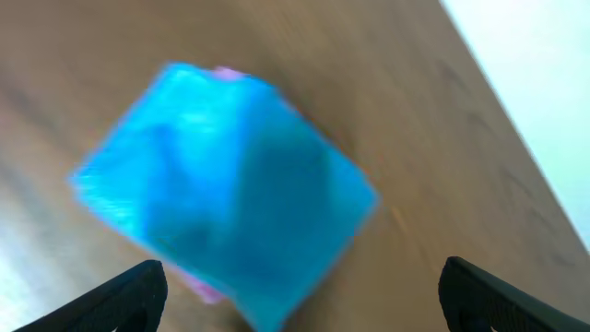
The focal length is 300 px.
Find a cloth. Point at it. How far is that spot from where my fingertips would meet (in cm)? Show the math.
Where the fingertips would meet: at (294, 272), depth ≈ 9.5 cm
Cloth: at (231, 185), depth ≈ 17.8 cm
Ahead = object depth - fingertip depth = 17.8 - 9.5 = 8.3 cm
Right of the fingertips ≈ -3.8 cm
Down from the fingertips ≈ -2.2 cm
Straight-line distance = √(ahead² + right² + down²) = √(8.3² + (-3.8)² + (-2.2)²) = 9.4 cm
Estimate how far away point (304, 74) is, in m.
0.331
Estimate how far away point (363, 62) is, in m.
0.378
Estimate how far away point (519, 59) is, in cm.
50.1
